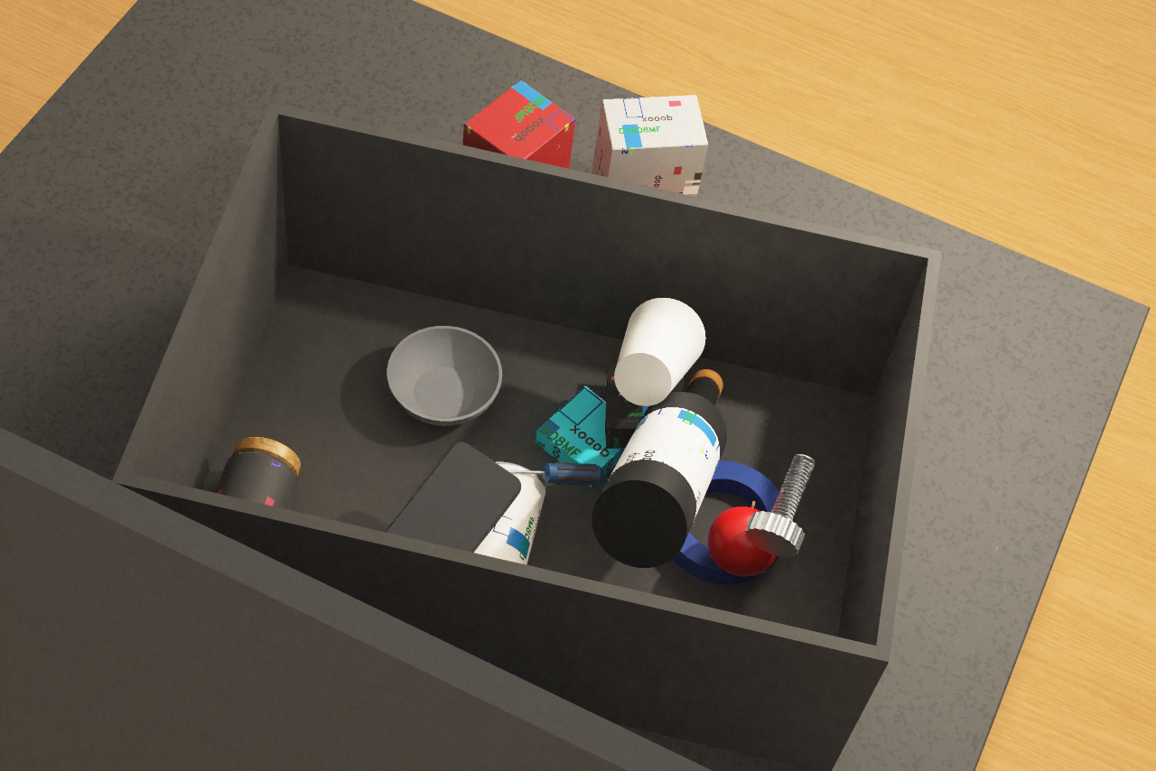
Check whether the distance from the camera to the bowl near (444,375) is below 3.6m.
yes
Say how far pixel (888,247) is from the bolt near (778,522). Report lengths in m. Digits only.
0.26
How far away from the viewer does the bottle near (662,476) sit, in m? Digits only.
1.46
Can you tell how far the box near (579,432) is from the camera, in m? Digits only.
1.71
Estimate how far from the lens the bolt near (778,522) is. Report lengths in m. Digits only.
1.55
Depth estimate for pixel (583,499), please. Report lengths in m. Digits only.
1.69
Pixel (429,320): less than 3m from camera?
yes
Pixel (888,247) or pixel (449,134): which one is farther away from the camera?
pixel (449,134)
